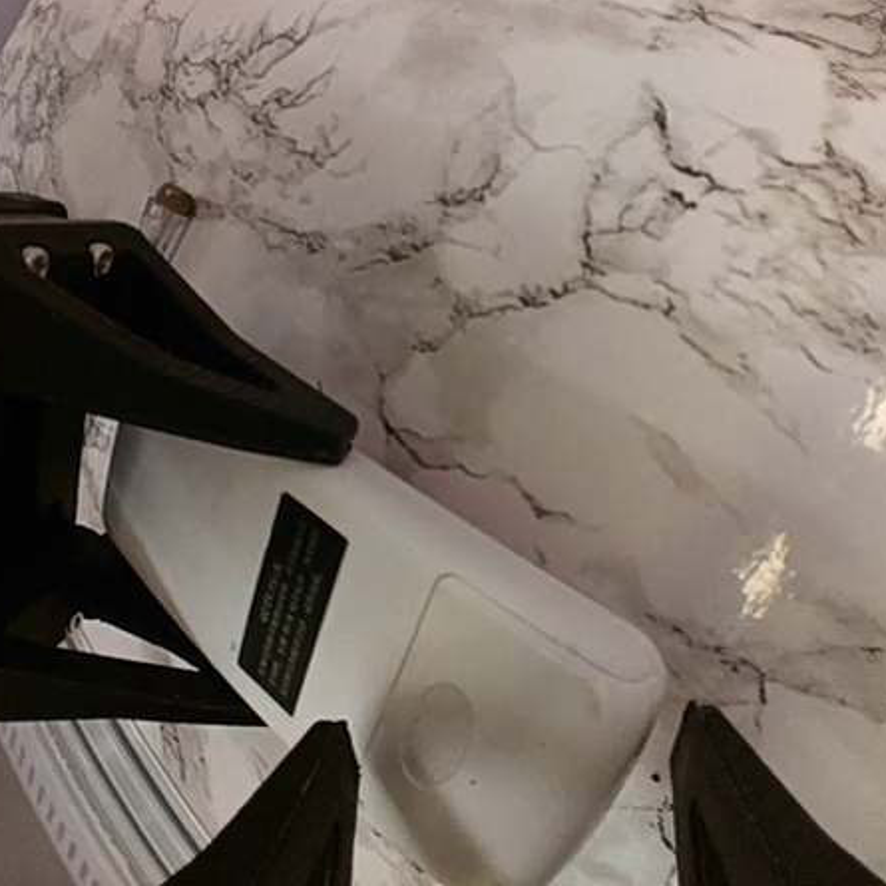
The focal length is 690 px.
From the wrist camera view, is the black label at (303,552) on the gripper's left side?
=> yes
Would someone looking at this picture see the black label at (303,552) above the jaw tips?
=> yes
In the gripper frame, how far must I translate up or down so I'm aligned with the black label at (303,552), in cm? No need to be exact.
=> 2 cm up
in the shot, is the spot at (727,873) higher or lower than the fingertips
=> lower
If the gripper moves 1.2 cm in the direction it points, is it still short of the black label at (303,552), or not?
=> yes
